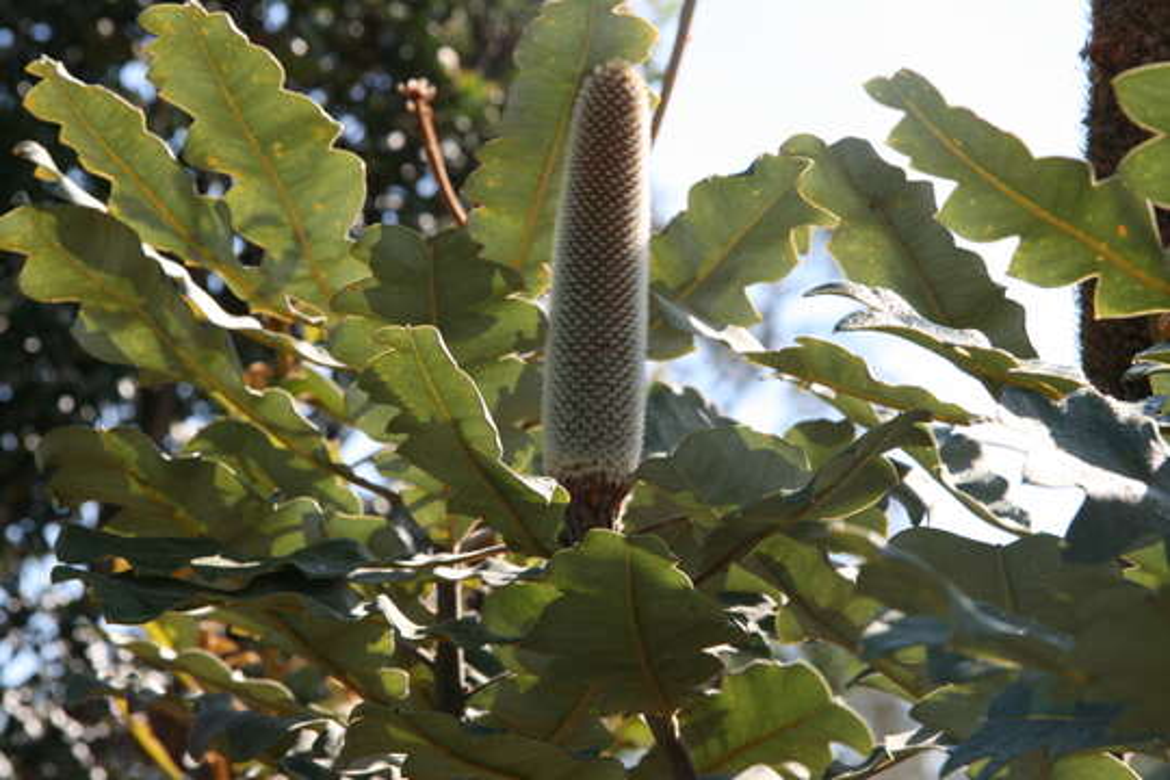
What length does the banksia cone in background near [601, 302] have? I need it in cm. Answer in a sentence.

A ruler laid along the banksia cone in background near [601, 302] would read about 18 centimetres.

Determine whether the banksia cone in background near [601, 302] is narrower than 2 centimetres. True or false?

false

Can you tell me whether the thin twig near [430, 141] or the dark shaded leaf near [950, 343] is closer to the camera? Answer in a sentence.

In the comparison between the thin twig near [430, 141] and the dark shaded leaf near [950, 343], the closer to the camera is the dark shaded leaf.

